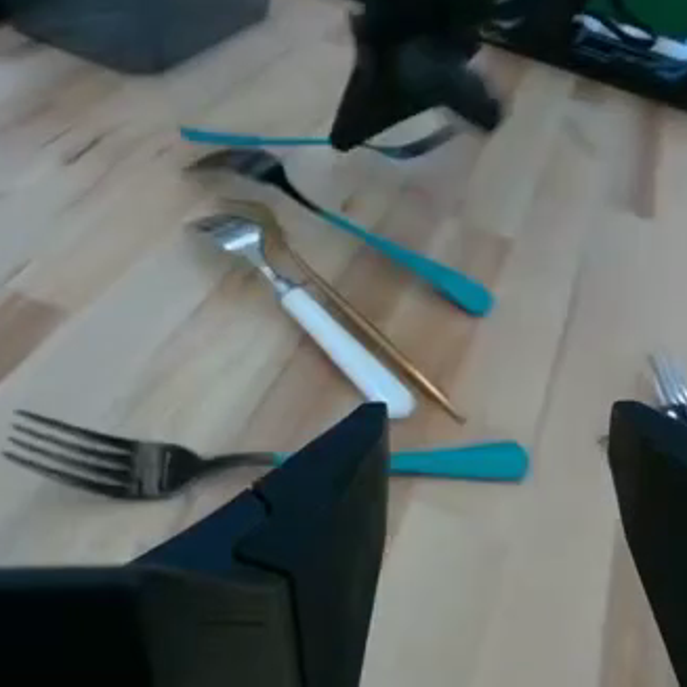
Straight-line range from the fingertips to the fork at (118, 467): 21 cm.
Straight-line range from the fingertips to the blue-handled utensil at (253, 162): 36 cm.
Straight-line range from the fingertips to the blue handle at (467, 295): 27 cm.
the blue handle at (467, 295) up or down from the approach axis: Down.
